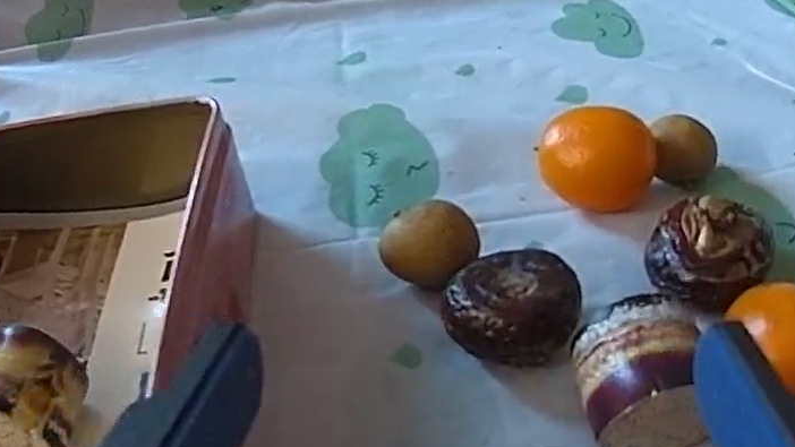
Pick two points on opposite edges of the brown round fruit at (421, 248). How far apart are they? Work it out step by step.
Real size ≈ 2.7 cm
Edge pixels: (393, 274), (463, 211)
Size in pixels = sqrt((463 - 393)^2 + (274 - 211)^2) = 94 px
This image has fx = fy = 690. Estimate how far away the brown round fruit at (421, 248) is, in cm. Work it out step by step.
Distance = focal length * real size / size in pixels = 690 * 2.7 / 94 = 19.8 cm
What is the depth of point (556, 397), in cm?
17.3
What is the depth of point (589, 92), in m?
0.29
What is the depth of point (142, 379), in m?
0.17
